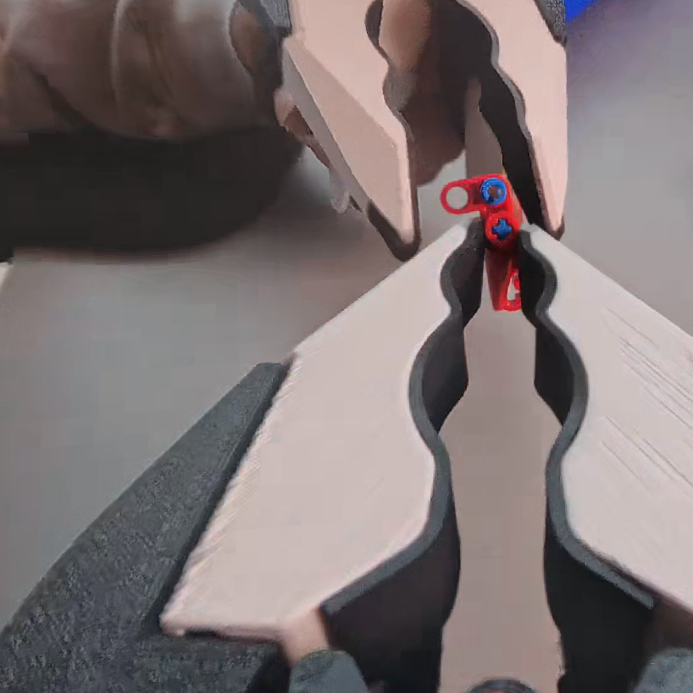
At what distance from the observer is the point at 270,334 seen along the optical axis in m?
0.283

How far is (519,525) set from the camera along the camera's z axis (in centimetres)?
20.5

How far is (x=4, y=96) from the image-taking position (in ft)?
1.181

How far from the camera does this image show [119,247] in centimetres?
33.4

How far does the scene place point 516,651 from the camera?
182 mm

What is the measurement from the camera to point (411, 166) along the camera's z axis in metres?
0.155

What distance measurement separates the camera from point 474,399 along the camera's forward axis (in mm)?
240

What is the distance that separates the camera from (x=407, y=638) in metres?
0.075

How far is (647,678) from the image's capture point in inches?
2.21
